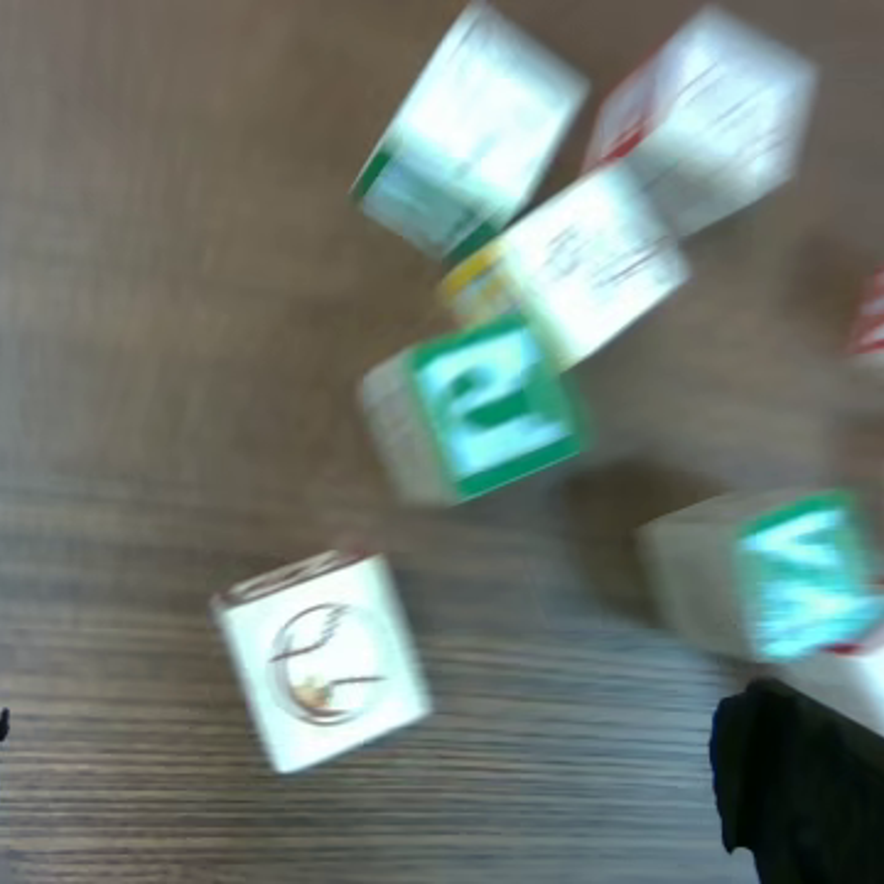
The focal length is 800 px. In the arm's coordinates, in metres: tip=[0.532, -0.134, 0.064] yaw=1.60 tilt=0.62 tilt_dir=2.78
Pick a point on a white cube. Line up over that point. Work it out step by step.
White cube: pixel (310, 617)
Spot straight below the gripper: (294, 667)
Error right in the image ~ 0.002 m
Error up in the image ~ 0.008 m
Image right, in the arm's axes = (cos(yaw), sin(yaw)) = (cos(1.60), sin(1.60)) = (-0.029, 1.000)
Image up, in the arm's axes = (-sin(yaw), cos(yaw)) = (-1.000, -0.029)
Move = error right * image right + error up * image up = 0.002 * (-0.029, 1.000) + 0.008 * (-1.000, -0.029) = (-0.008, 0.002) m
New position = tip + move = (0.532, -0.134) + (-0.008, 0.002) = (0.524, -0.132) m
Length of the move = sqrt((-0.008)**2 + 0.002**2) = 0.008 m
Lined up already (within 0.02 m)? 0.008 < 0.02, so yes
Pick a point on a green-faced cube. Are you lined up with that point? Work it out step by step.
Green-faced cube: pixel (470, 403)
Spot straight below the gripper: (294, 667)
Error right in the image ~ 0.031 m
Error up in the image ~ 0.046 m
Image right, in the arm's axes = (cos(yaw), sin(yaw)) = (cos(1.60), sin(1.60)) = (-0.029, 1.000)
Image up, in the arm's axes = (-sin(yaw), cos(yaw)) = (-1.000, -0.029)
Move = error right * image right + error up * image up = 0.031 * (-0.029, 1.000) + 0.046 * (-1.000, -0.029) = (-0.047, 0.030) m
New position = tip + move = (0.532, -0.134) + (-0.047, 0.030) = (0.485, -0.104) m
Length of the move = sqrt((-0.047)**2 + 0.030**2) = 0.056 m
Lined up (within 0.02 m)? 0.056 >= 0.02, so no
